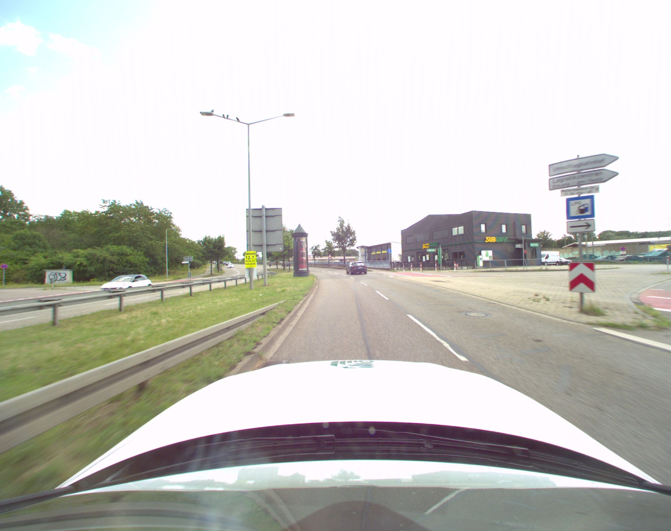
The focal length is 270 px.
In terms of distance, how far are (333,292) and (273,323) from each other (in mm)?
7710

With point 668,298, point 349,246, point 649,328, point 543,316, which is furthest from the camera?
point 349,246

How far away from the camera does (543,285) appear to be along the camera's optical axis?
1325cm

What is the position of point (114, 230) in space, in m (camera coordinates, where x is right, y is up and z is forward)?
(-40.80, 6.46, 51.75)

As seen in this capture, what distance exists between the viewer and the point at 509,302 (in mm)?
8385

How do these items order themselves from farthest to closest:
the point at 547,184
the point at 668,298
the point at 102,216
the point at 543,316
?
the point at 102,216, the point at 668,298, the point at 547,184, the point at 543,316

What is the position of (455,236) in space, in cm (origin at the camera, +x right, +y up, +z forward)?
(1678, 403, 3628)

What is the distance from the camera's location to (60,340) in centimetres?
601

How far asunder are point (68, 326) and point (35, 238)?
53999 mm

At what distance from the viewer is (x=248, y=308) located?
9040mm

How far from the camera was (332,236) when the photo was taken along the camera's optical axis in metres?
49.9

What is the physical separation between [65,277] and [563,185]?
54560 millimetres

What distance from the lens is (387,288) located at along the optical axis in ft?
47.6

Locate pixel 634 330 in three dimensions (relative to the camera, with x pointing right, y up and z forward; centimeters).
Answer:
(573, -123, 487)

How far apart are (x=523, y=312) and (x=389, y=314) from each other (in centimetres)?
349

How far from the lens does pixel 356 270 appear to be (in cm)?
2797

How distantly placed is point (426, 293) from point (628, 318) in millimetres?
6386

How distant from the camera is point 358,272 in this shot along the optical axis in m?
27.9

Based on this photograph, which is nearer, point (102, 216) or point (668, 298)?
point (668, 298)

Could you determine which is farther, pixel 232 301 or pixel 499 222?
pixel 499 222

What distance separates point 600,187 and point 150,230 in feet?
212

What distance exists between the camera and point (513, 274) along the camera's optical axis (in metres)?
21.9

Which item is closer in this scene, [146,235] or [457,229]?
[457,229]
